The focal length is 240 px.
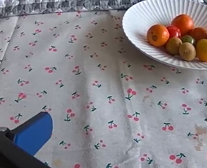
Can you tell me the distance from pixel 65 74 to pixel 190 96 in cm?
18.6

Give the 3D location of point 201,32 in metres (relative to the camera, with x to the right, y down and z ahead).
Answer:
(0.165, -0.086, 0.370)

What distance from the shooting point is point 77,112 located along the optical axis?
12.02 inches

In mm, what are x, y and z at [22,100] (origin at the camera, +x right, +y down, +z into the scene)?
(-112, 25, 318)

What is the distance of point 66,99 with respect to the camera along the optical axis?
0.321 meters

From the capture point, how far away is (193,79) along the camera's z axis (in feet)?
1.134

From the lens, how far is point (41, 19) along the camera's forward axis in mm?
456

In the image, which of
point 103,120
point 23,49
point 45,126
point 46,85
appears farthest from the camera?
point 23,49

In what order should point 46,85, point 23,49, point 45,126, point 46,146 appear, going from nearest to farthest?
point 45,126 → point 46,146 → point 46,85 → point 23,49

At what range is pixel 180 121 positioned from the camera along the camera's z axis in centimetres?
29.3

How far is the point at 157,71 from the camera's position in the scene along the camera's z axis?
0.360m

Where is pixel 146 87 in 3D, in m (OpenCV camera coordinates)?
(0.060, 0.006, 0.331)

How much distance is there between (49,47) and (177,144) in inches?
10.05

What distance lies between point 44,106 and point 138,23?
0.214m

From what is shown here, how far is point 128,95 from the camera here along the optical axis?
32.3cm

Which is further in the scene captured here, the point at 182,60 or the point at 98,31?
the point at 98,31

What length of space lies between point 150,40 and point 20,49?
0.729 ft

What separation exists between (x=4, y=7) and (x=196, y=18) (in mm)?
393

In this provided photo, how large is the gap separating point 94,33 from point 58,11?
101mm

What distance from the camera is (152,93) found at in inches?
12.84

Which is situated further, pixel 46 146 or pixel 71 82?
pixel 71 82

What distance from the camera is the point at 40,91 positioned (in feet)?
1.089

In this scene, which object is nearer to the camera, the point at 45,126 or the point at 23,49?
the point at 45,126
